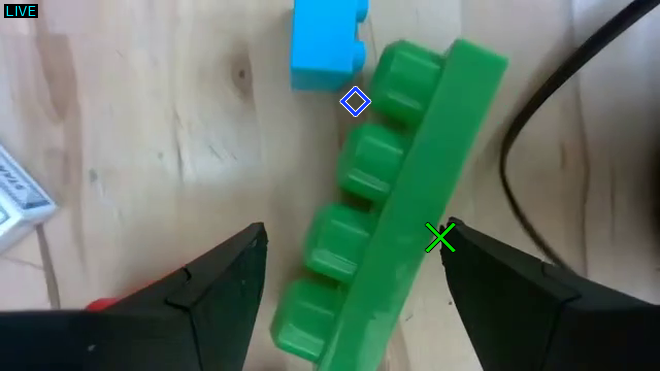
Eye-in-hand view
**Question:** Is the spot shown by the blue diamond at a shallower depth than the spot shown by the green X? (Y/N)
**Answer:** N

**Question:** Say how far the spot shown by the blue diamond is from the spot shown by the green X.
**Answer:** Close to 2.5 inches.

